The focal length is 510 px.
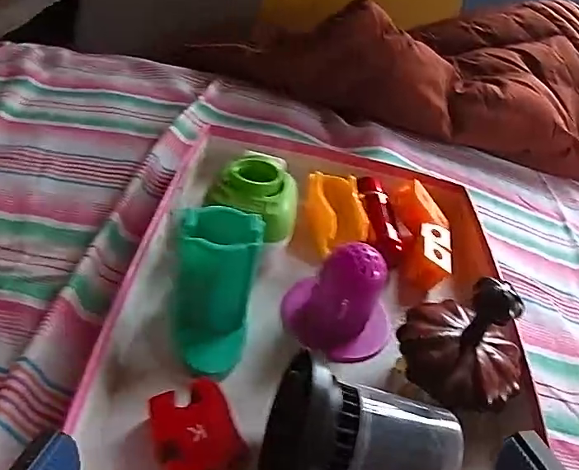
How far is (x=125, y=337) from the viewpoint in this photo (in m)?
0.219

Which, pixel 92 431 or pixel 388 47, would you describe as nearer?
pixel 92 431

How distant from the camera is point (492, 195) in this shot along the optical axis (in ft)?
1.407

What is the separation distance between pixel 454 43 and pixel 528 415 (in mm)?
604

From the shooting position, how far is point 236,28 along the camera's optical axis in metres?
0.947

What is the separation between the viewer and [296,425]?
0.155 m

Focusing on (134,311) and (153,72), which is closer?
(134,311)

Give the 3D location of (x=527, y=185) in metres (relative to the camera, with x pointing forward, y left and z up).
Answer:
(0.469, -0.239, 0.054)

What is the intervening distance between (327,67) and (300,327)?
11.12 inches

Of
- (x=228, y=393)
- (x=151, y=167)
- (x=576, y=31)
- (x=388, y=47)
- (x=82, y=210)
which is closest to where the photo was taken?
(x=228, y=393)

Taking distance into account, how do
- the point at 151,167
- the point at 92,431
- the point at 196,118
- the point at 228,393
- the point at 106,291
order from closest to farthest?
the point at 92,431 < the point at 228,393 < the point at 106,291 < the point at 151,167 < the point at 196,118

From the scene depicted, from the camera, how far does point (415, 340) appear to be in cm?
21.4

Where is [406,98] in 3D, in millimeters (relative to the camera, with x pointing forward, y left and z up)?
(449, -107, 128)

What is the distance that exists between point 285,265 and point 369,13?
27.1cm

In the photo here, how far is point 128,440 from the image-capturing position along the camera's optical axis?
7.15 inches

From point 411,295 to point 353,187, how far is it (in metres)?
0.077

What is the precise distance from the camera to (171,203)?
272 mm

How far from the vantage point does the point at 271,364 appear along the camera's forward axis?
22.8cm

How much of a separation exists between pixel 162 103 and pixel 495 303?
0.326 meters

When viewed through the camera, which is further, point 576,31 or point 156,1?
point 156,1

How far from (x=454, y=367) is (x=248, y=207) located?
0.424ft

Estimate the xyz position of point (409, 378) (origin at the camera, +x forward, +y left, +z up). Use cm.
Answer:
(20.9, -5.2, -6.1)

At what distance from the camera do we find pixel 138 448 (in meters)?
0.180
